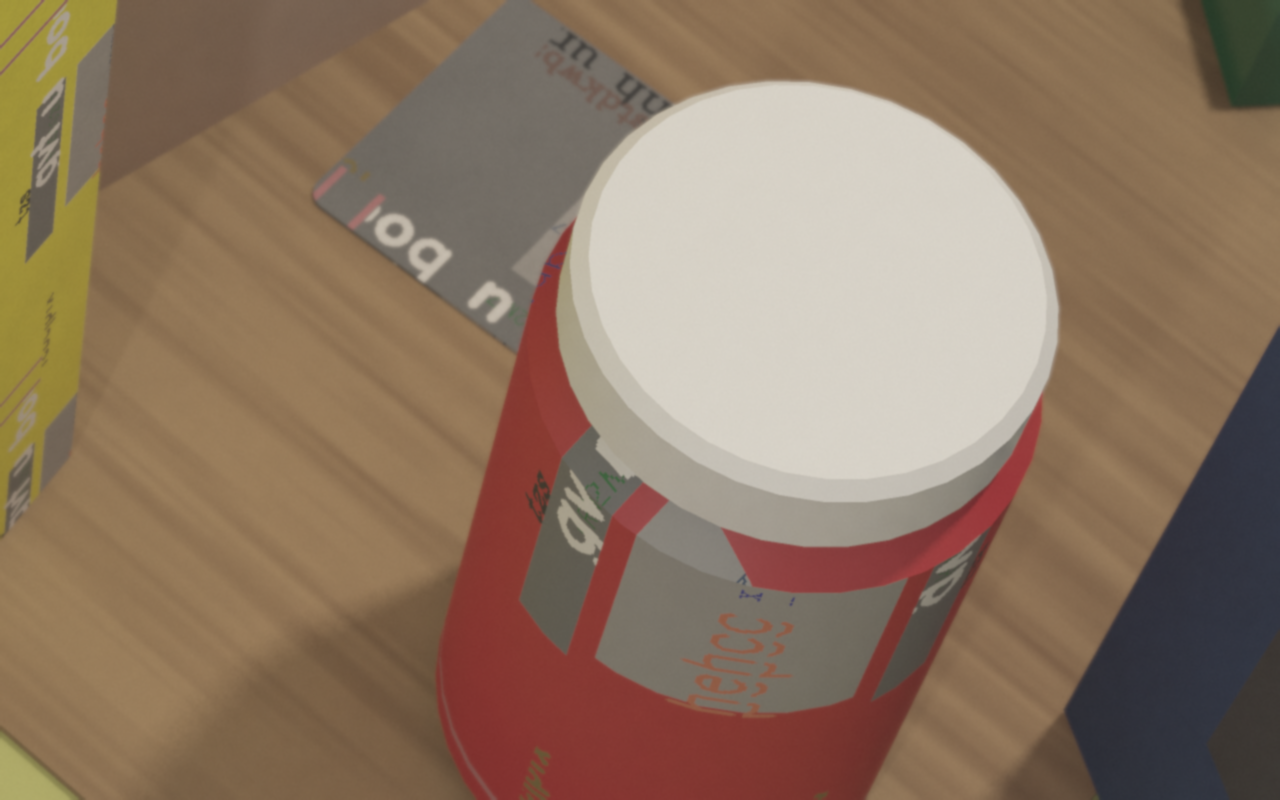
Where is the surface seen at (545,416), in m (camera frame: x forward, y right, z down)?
(0.513, -0.012, 0.002)

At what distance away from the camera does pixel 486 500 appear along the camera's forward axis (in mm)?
550

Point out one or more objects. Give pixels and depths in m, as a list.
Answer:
- jar [746,456]: 0.491 m

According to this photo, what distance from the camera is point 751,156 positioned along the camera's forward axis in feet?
1.686

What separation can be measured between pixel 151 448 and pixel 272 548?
2.4cm

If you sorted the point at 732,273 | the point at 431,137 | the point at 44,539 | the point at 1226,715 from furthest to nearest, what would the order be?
the point at 431,137 → the point at 44,539 → the point at 1226,715 → the point at 732,273

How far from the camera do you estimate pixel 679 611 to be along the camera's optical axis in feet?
1.689

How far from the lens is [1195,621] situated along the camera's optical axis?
1.856ft

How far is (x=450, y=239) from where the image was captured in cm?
64.1

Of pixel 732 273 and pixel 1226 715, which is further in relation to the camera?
pixel 1226 715

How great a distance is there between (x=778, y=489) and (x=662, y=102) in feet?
0.591

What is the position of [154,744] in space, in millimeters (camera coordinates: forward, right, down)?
(589, -69, 49)

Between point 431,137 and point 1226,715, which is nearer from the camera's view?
point 1226,715

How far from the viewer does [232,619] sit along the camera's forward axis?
1.975 ft

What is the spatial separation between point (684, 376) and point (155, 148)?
0.167 m

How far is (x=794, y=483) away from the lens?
491 millimetres

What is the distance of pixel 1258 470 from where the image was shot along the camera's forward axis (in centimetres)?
53.8

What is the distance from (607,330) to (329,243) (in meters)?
0.148
